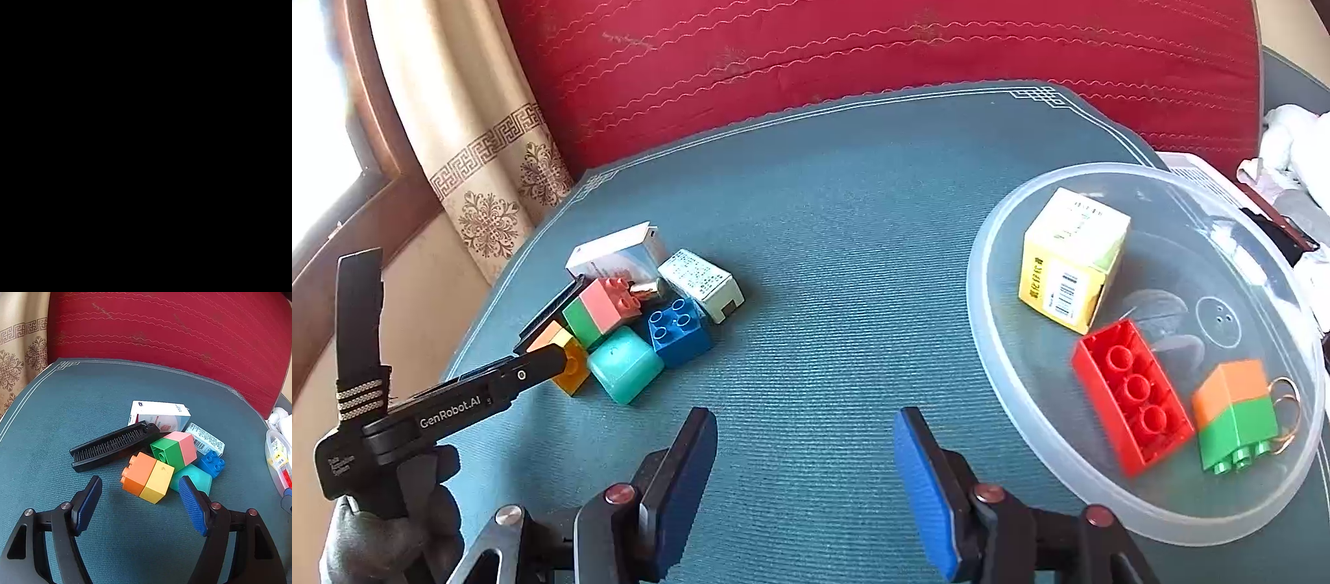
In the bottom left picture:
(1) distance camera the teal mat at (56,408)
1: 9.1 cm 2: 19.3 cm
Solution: 2
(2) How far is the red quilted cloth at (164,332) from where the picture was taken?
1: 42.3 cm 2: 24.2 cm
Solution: 1
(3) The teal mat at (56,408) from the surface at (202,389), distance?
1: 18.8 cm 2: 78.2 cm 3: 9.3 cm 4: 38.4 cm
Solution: 4
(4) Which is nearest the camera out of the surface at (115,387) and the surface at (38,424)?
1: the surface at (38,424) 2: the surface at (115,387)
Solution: 1
